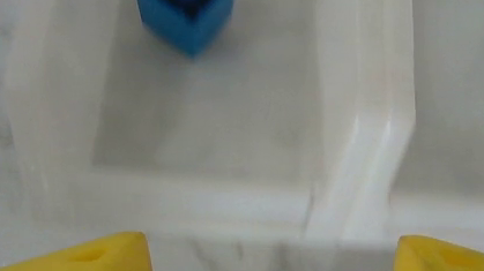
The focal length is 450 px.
Moving forward 5 centimetres, would the gripper's fingertips go farther than the translucent white bin located at (255, 138)?
Options: No | Yes
-> No
Is the gripper aligned with the translucent white bin located at (255, 138) to within 2 centimetres?
Options: No | Yes
-> No
